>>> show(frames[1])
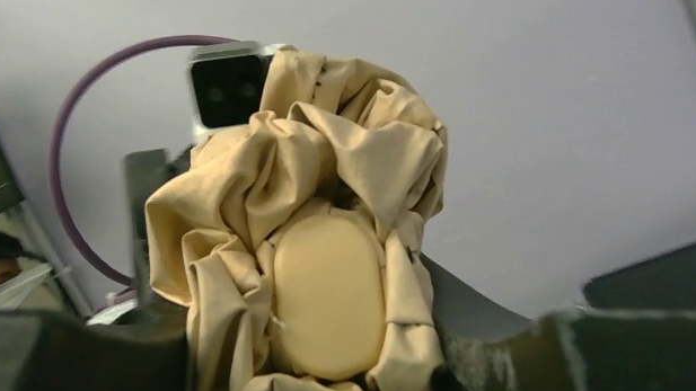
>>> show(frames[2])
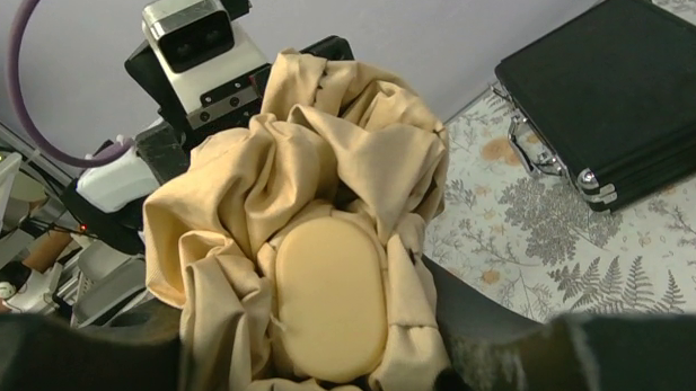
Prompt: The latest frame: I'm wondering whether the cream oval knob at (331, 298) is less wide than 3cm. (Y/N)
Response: Y

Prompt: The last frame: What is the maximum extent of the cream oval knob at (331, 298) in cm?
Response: 2.6

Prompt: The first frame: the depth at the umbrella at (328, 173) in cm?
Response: 9.7

